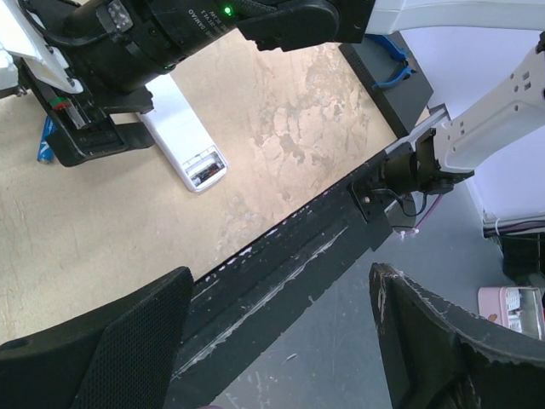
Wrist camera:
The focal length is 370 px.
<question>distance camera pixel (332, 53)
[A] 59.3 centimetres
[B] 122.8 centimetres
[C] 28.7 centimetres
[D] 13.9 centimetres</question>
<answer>[A] 59.3 centimetres</answer>
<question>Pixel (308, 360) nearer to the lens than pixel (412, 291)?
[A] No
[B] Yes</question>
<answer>[A] No</answer>
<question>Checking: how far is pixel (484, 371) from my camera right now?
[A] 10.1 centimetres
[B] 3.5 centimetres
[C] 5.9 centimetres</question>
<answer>[C] 5.9 centimetres</answer>
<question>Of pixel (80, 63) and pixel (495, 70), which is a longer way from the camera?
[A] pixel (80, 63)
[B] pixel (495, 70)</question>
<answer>[B] pixel (495, 70)</answer>
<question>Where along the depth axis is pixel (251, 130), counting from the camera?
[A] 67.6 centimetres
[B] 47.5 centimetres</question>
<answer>[B] 47.5 centimetres</answer>
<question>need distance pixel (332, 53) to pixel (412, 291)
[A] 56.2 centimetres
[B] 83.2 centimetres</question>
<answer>[A] 56.2 centimetres</answer>
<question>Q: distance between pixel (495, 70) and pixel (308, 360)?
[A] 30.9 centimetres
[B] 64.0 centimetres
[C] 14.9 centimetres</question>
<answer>[B] 64.0 centimetres</answer>
